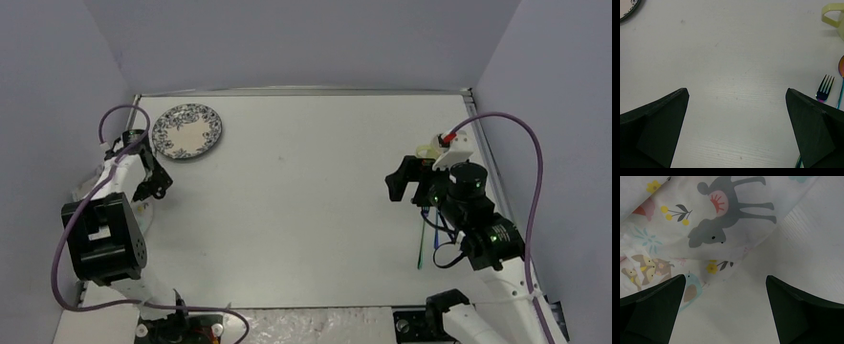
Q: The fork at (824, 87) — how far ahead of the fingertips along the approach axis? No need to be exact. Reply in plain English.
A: 116 millimetres forward.
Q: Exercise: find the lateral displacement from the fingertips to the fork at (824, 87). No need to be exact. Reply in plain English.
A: 189 millimetres right, roughly.
